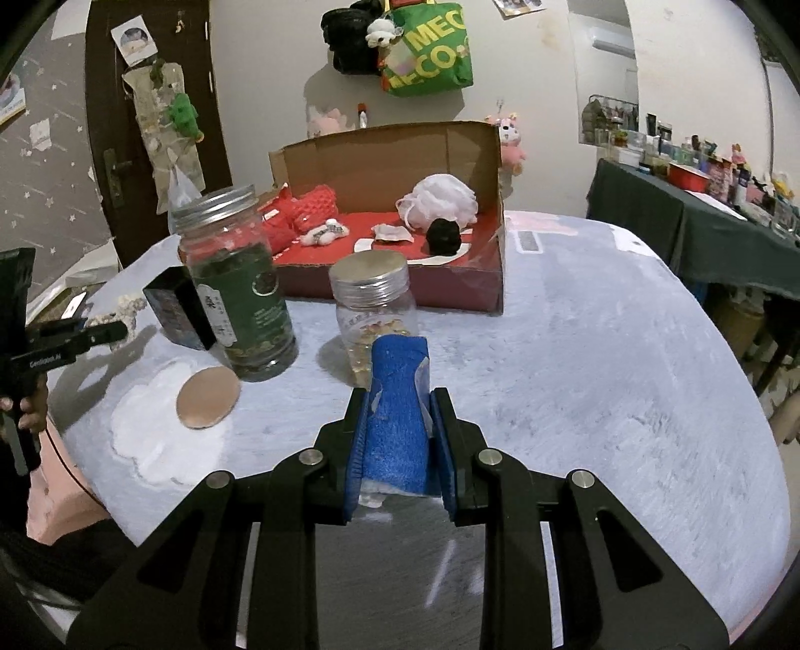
Operator: the white cloth @ (604, 371) or the cardboard box nearer to camera
Robot: Between the cardboard box and the white cloth @ (604, 371), the nearer to the camera turns out to be the white cloth.
Operator: Would the black pompom @ (443, 235) go between two walls 0.05 meters apart? Write 1 for yes and 0 for no.
Robot: 1
Operator: What is the Euclidean distance between the cardboard box @ (370, 168) and the white cloth @ (604, 371)? No need to be exact.
Robot: From the cardboard box @ (370, 168) to the white cloth @ (604, 371) it is 0.41 meters.
